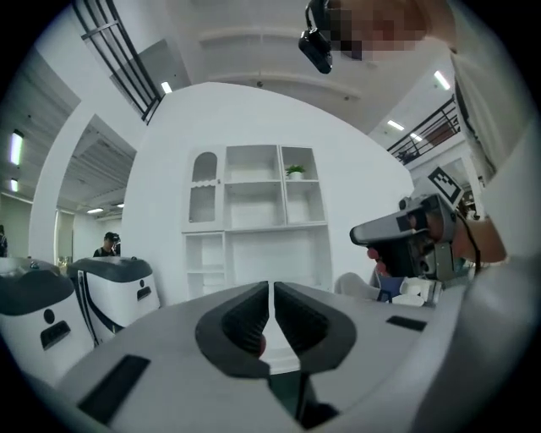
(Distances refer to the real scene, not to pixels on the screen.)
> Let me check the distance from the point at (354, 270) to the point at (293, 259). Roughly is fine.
25 inches
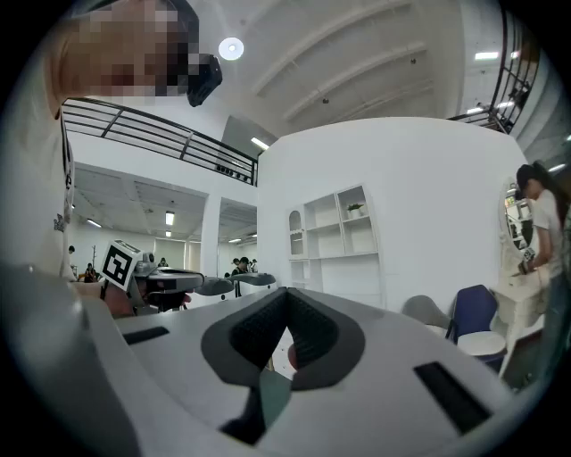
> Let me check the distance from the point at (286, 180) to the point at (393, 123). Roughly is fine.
70 inches
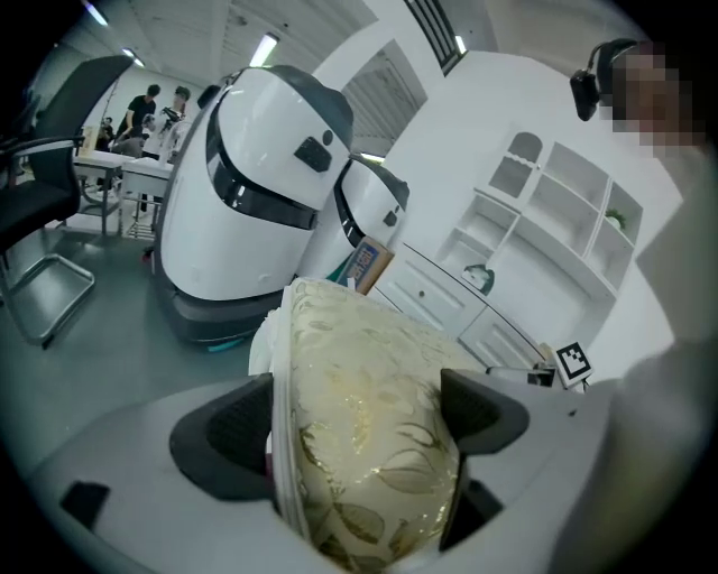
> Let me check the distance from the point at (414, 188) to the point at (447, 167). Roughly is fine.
13 inches
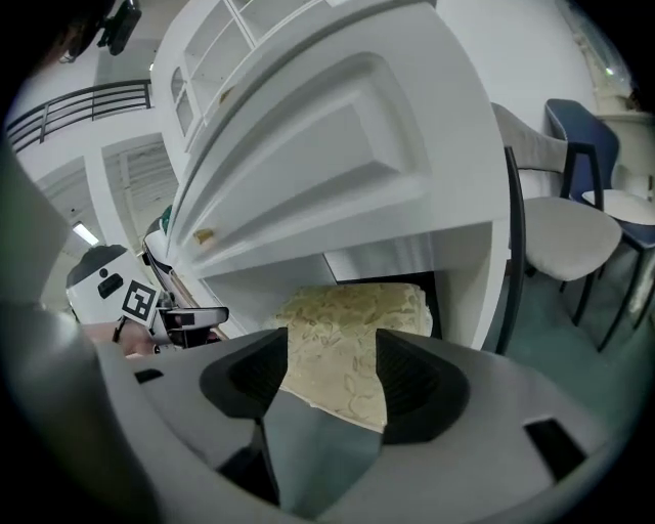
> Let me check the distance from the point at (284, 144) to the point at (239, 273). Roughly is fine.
20 inches
